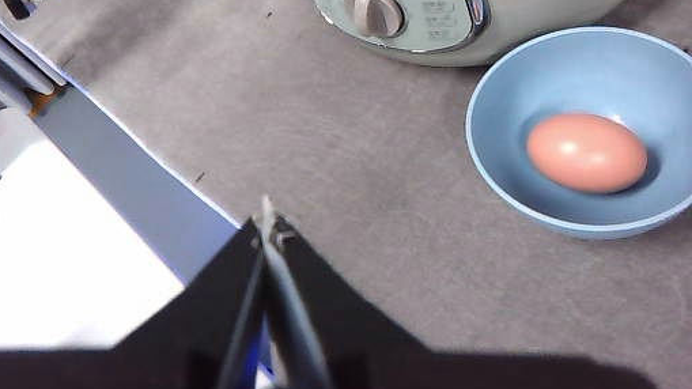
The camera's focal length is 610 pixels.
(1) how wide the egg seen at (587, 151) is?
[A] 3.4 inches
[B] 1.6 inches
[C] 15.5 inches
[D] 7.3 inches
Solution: B
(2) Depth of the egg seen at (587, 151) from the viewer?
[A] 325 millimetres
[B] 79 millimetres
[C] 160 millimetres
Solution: A
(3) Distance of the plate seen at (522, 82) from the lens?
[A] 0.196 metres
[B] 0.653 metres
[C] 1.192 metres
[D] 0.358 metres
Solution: D
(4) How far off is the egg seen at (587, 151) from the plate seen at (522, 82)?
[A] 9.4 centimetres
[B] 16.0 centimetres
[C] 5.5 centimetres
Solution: C
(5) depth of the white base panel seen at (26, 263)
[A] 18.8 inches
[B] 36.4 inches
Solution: A
